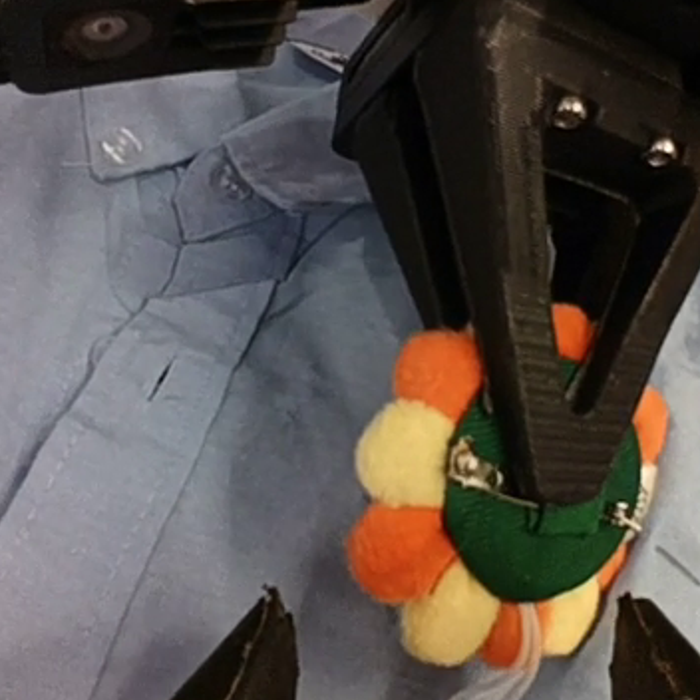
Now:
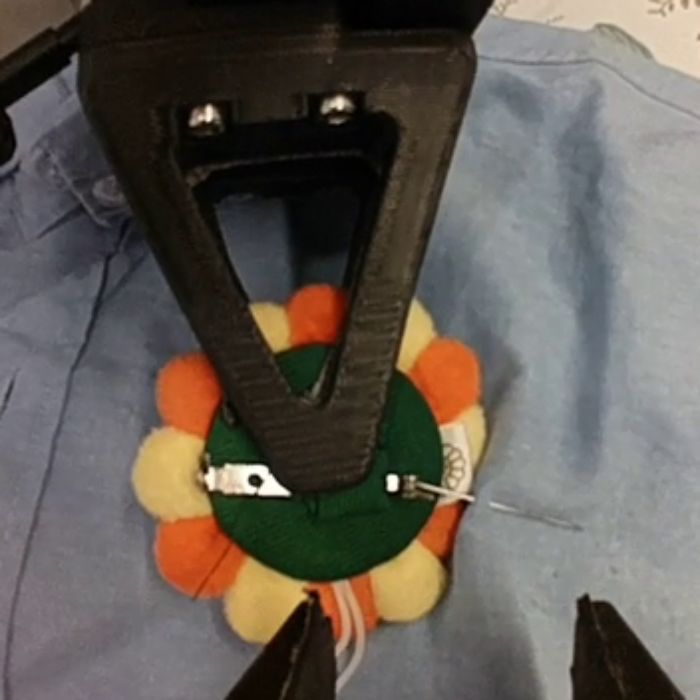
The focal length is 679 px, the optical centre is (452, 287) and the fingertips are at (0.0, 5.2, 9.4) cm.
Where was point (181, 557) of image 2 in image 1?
[389, 550]
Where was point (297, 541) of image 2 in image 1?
[509, 552]
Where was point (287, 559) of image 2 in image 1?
[493, 570]
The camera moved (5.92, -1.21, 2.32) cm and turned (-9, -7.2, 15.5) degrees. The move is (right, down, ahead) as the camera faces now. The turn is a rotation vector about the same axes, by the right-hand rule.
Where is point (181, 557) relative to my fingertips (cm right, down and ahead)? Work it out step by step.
Same point in image 1: (389, 550)
Lens distortion: too large to triangulate
Depth by eye ~ 10.3 cm
Right of the camera ~ -4.6 cm
Down from the camera ~ 4.6 cm
Offset = (right, down, depth) - fingertips = (-4.6, 4.6, 10.3) - (0.0, 5.2, 9.4) = (-4.6, -0.6, 0.9) cm
Is that point where the fingertips would close? maybe
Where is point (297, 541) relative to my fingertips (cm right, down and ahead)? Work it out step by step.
Same point in image 1: (509, 552)
Lens distortion: noticeable, but triangulation still works here
Corrected for the turn = (509, 552) rotated by (9, 7.2, -15.5) degrees = (645, 406)
Parallax in x = 645 - 297 = 348 px
Pixels from centre = 645 - 452 = 193 px
Depth = (focal length * move right - pixels from centre * move ahead) / parallax = (679 * 5.92 - 193 * 2.32) / 348 = (4019.68 - 447.76) / 348 = 3571.92 / 348 = 10.3 cm
Right of the camera ~ -2.5 cm
Down from the camera ~ 4.1 cm
Offset = (right, down, depth) - fingertips = (-2.5, 4.1, 10.3) - (0.0, 5.2, 9.4) = (-2.5, -1.1, 0.9) cm
Is that point where the fingertips would close? maybe
